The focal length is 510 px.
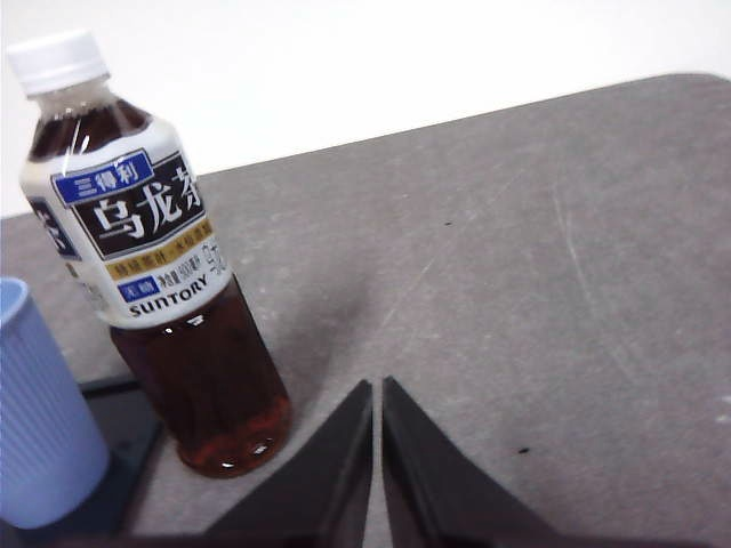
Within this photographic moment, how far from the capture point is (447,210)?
47.2 centimetres

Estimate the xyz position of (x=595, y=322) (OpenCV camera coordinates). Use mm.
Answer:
(131, 30, 307)

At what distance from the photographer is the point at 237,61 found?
631 millimetres

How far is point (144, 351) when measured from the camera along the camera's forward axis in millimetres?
223

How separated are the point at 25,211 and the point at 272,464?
0.645 metres

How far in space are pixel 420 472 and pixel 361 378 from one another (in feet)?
0.754

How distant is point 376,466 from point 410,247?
21.4cm

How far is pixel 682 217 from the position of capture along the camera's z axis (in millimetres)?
384

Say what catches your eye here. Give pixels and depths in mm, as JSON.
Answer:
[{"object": "oolong bottle", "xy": [160, 263], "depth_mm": 205}]

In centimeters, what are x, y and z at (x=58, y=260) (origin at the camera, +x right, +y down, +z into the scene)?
(-33.6, -1.2, 55.1)

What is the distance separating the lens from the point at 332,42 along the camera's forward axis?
2.059ft

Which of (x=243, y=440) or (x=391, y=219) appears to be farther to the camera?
(x=391, y=219)

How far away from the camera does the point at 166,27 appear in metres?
0.605

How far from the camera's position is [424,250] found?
419mm

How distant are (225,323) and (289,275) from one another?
196 mm

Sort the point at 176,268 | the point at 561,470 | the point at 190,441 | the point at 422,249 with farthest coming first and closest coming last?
the point at 422,249, the point at 190,441, the point at 561,470, the point at 176,268

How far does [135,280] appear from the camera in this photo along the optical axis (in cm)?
20.5
